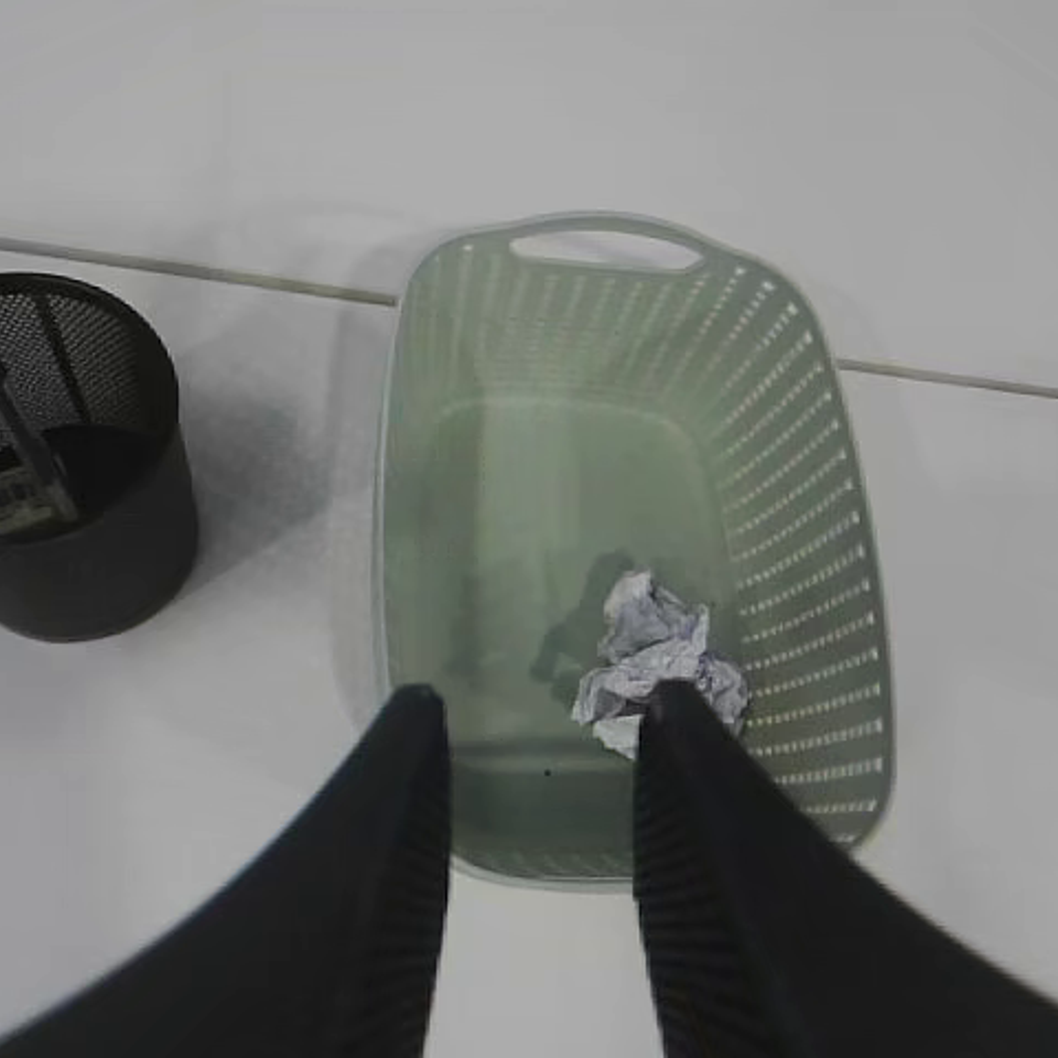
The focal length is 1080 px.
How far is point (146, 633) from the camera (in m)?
0.38
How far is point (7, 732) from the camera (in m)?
0.35
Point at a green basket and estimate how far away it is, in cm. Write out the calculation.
Pixel: (810, 554)
Edge pixels: (377, 581), (866, 513)
Apparent size = √((866 − 377)² + (581 − 513)²) = 494 px
Physical size ≈ 17.2 cm
Depth = focal length × physical size / apparent size = 1080 × 17.2 / 494 = 37.6 cm
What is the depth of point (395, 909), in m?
0.08
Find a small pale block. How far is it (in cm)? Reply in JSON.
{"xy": [9, 503], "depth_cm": 36.9}
